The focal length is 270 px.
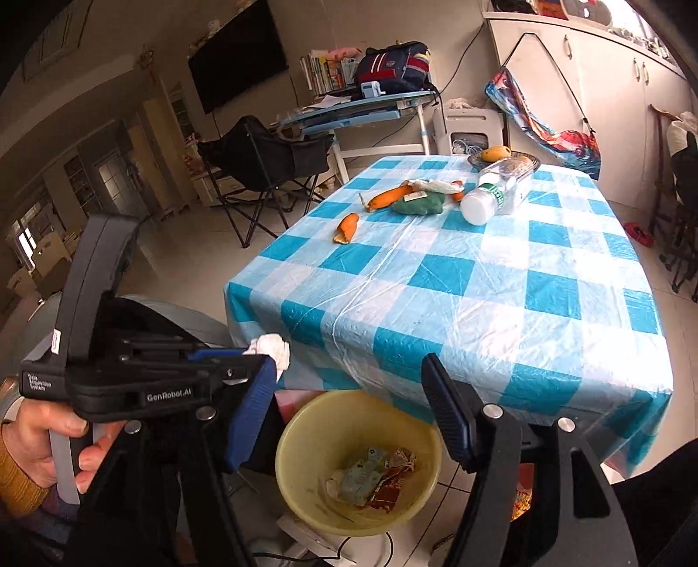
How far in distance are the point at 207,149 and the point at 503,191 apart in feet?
4.212

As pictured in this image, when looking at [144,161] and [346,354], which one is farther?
[144,161]

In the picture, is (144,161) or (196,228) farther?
(144,161)

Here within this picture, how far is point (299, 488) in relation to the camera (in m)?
0.303

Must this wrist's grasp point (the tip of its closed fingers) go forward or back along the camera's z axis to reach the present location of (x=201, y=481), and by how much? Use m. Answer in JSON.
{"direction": "back", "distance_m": 0.078}

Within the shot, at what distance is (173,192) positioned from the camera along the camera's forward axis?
3.446 meters

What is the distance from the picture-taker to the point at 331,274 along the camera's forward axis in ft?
0.943

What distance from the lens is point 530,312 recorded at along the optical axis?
18.2 centimetres

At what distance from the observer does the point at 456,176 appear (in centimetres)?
42.8

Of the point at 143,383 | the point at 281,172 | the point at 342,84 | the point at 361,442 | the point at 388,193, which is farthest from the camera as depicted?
the point at 342,84

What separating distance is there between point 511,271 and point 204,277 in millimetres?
1507

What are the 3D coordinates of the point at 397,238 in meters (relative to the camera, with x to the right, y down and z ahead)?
(0.058, -0.064, 0.313)

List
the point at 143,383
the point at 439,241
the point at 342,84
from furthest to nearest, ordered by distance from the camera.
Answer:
the point at 342,84, the point at 439,241, the point at 143,383

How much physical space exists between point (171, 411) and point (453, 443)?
4.55 inches

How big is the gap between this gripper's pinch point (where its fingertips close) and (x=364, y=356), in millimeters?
105

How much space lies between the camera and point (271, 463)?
344 millimetres

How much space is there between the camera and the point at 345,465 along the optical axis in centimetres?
45.2

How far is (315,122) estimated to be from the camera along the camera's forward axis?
1230 millimetres

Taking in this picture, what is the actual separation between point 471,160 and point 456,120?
876 millimetres

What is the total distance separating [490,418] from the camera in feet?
0.229

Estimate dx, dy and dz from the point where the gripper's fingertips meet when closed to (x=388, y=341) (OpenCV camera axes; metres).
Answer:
(0.029, 0.001, 0.077)

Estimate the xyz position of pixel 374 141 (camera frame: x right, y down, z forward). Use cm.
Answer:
(16.3, -96.8, 152.7)

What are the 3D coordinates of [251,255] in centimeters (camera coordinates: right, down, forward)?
(-51.8, -20.0, 136.1)

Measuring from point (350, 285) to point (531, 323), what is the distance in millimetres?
171

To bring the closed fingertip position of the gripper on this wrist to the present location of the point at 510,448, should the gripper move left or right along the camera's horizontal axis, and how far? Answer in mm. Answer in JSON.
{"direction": "right", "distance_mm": 44}

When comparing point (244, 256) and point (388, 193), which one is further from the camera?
point (244, 256)

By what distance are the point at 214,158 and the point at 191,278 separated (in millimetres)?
726
